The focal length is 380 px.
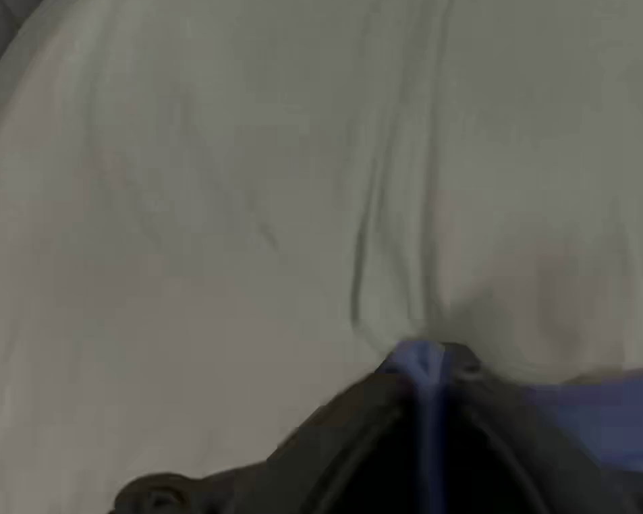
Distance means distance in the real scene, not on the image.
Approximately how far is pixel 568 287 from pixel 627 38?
0.124 metres

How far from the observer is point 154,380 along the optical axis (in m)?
0.135

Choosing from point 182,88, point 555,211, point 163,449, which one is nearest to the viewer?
point 555,211

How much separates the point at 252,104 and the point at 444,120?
0.275ft

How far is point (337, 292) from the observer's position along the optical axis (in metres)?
0.122

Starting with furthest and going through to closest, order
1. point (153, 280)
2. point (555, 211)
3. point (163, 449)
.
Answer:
point (153, 280)
point (163, 449)
point (555, 211)

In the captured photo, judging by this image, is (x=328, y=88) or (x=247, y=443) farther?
(x=328, y=88)

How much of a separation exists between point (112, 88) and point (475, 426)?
0.250 meters

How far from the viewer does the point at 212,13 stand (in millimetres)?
199

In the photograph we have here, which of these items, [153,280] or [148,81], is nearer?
[153,280]

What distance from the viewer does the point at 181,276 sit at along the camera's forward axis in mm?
144

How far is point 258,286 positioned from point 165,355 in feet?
0.150

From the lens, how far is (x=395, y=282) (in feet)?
0.383

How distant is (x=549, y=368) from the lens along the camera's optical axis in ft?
0.310

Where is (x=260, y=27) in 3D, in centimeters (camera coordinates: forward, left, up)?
(17.8, 3.8, 11.7)

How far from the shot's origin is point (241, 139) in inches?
6.09

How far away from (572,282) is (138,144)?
195mm

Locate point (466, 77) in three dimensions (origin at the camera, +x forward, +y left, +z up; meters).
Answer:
(0.131, -0.055, 0.070)

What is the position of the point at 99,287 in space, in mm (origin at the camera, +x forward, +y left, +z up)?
(157, 99, -17)

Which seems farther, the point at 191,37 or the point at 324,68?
the point at 191,37

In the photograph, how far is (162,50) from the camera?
20.1 centimetres

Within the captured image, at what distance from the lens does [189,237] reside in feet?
0.484

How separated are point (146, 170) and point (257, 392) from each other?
0.111 metres
